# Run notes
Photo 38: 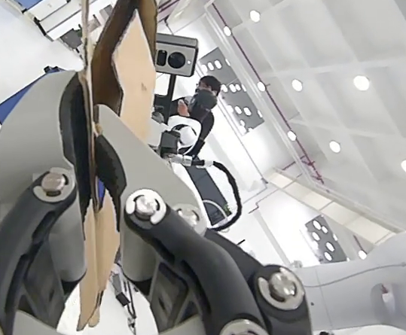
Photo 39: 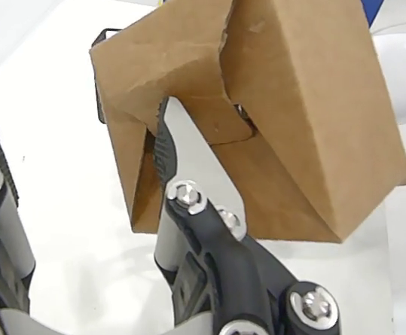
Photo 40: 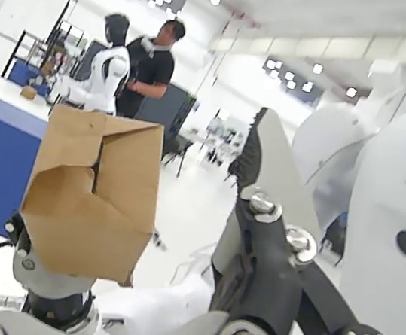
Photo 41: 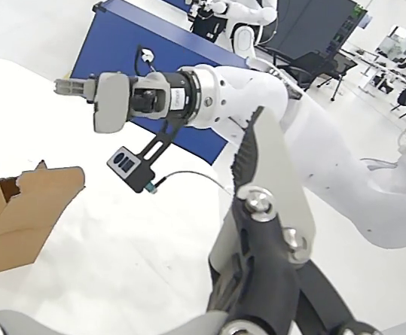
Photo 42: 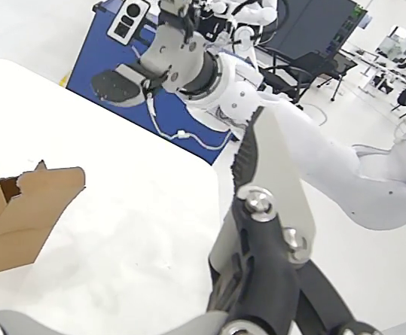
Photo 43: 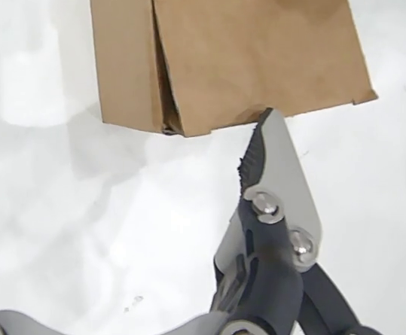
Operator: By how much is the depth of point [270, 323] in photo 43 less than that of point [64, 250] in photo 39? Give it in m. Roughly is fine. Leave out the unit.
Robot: 0.3
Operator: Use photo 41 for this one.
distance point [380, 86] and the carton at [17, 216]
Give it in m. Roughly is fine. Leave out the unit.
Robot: 7.5
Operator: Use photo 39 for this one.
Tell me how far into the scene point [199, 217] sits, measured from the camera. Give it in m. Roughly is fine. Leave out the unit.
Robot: 0.1
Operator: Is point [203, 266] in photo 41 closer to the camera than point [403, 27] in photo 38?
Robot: Yes
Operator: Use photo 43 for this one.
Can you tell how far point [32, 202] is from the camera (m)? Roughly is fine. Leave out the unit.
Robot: 0.2
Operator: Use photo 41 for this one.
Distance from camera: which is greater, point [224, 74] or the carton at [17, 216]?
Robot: point [224, 74]
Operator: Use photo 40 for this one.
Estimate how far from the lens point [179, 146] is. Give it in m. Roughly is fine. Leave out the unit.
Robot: 5.8
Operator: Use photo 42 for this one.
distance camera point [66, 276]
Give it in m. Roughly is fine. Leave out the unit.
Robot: 0.5
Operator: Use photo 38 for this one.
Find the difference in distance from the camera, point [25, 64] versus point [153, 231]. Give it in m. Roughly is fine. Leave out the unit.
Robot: 4.2
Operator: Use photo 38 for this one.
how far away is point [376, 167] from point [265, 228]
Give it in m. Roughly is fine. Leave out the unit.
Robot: 2.4
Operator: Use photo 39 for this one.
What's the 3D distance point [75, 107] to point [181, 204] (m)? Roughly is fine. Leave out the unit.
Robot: 0.5
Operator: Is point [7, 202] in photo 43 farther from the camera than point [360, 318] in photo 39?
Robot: No
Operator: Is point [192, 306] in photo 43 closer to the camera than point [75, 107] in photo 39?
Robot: Yes
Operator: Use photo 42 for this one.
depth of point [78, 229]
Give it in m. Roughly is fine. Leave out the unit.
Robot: 0.5
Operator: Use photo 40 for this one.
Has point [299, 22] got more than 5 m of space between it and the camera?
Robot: Yes
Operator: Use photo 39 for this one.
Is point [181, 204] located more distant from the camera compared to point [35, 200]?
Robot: No
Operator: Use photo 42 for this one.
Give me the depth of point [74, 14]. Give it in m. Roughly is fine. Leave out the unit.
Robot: 3.4
